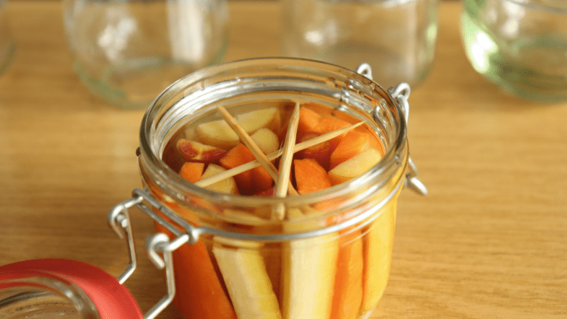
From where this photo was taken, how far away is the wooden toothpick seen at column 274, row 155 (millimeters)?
The camera is 288mm from the wooden toothpick seen at column 274, row 155.

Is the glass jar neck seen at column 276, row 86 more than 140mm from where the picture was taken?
Yes.

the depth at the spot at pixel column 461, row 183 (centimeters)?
It's about 37.2cm away.

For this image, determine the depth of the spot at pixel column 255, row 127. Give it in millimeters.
Estimated at 306mm.

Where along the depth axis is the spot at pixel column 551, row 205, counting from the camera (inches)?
Somewhere near 14.0in.

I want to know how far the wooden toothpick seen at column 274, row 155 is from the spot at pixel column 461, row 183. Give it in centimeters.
I get 11.9cm.

